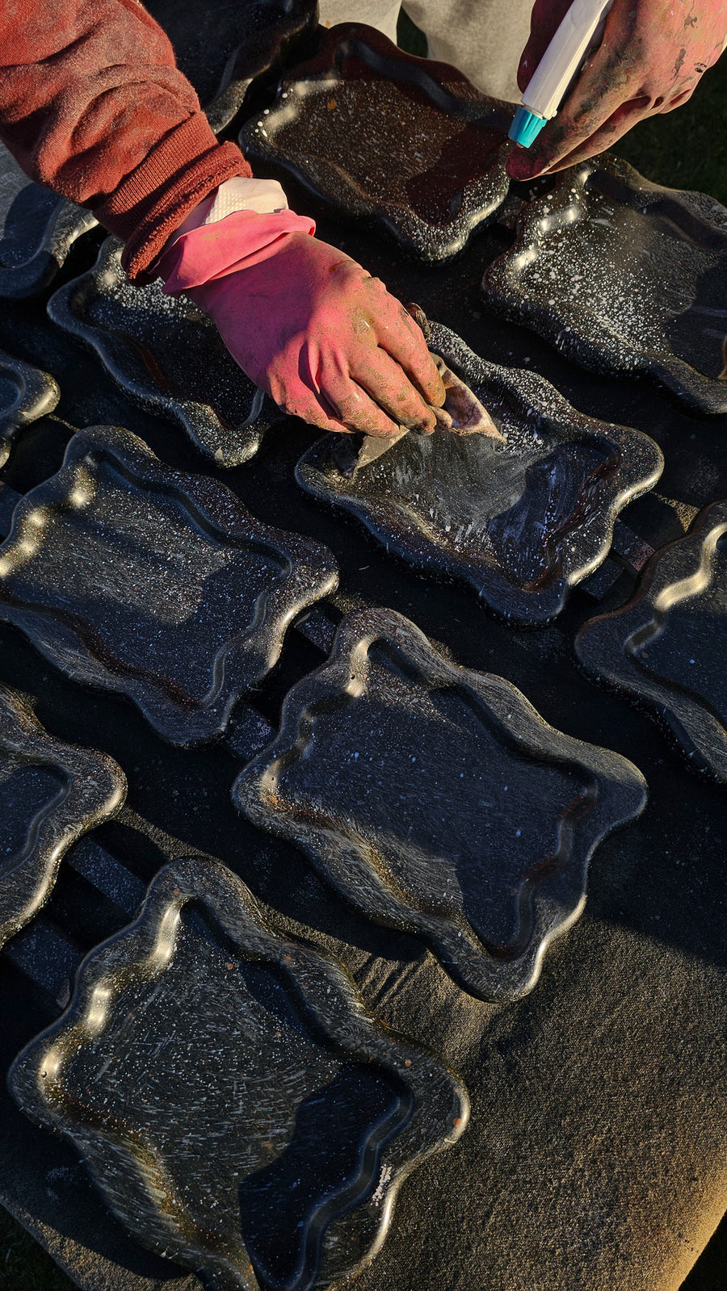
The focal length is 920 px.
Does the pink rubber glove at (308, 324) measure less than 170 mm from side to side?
yes

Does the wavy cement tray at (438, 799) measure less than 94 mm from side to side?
no

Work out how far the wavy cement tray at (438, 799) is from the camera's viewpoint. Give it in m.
0.488 m

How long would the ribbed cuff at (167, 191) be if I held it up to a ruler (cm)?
9.0 cm

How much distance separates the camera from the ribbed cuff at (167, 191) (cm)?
52.7 cm

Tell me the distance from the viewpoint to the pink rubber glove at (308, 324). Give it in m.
0.513 m

